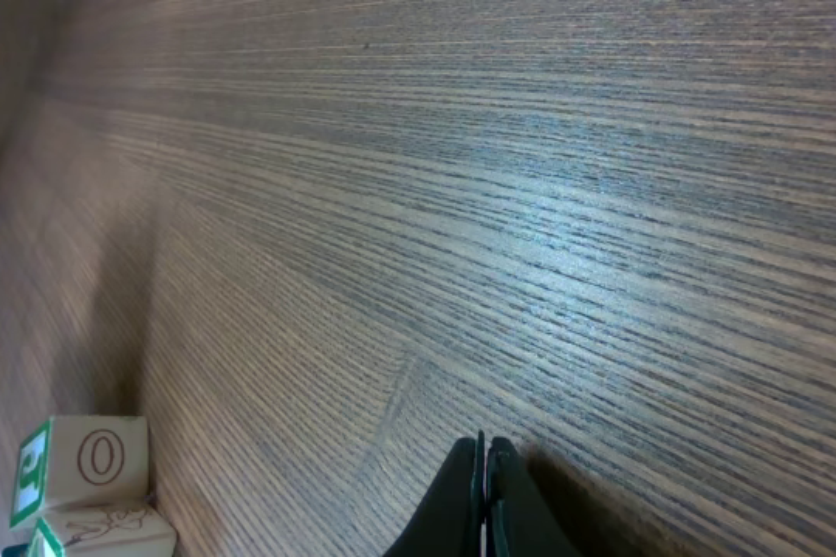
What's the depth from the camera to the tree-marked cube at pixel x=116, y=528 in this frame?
15.6 cm.
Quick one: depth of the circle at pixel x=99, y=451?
17.0 cm.
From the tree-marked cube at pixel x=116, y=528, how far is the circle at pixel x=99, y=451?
2.9 cm.
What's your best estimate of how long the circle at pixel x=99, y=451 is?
1.9 cm.
